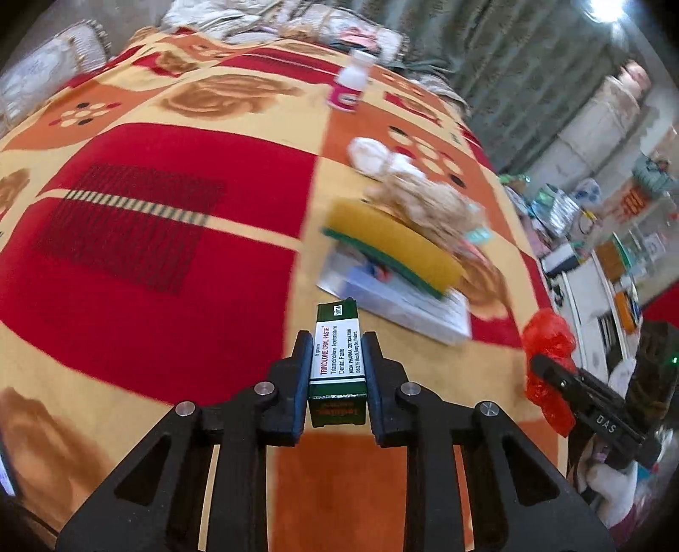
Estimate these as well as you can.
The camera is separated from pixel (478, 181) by four hundred twenty-five millimetres.
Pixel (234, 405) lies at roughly seventy millimetres from the camera.
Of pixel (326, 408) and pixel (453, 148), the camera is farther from pixel (453, 148).
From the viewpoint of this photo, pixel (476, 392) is one hundred ninety-one millimetres away.
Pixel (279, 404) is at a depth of seventy-three millimetres.
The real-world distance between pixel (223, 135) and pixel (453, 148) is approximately four hundred sixty millimetres.
